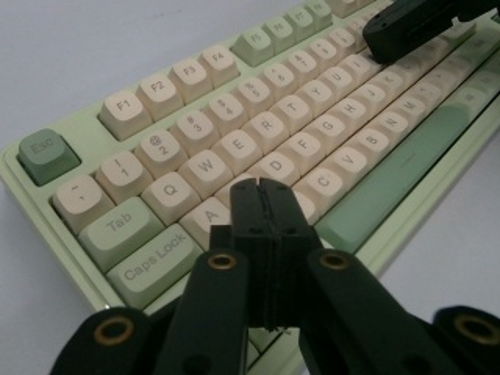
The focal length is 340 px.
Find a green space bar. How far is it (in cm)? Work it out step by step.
Pixel: (349, 222)
Edges: (381, 163), (408, 189)
Span in the image = sqrt((408 - 381)^2 + (189 - 163)^2) = 37 px
Real span: about 1.6 cm
Distance = focal length * real span / span in the image = 340 * 1.6 / 37 = 14.7 cm
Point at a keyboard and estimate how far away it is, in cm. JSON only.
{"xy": [278, 107], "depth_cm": 16.7}
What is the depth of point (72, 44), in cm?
23.6
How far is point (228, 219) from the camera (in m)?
0.131
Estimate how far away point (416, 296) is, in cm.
14.9
